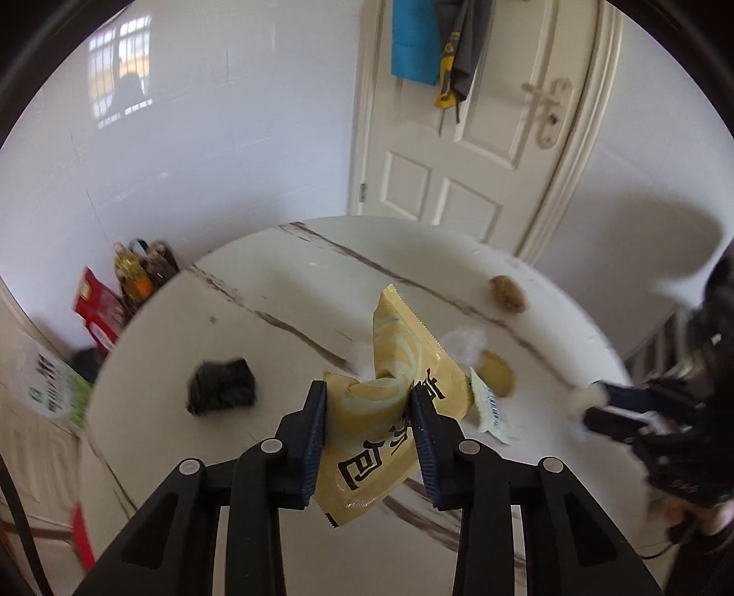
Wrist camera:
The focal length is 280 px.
What is the depth value of the spot at pixel (201, 274), in millimeters? Just the number.
Answer: 279
how far is it the spot at pixel (404, 164) to the spot at pixel (579, 334)
I need it in millimeters. Just the number.
Answer: 1056
Please report the distance between the lens and the spot at pixel (579, 334). I need it in millimeters. Just the number.
Answer: 277
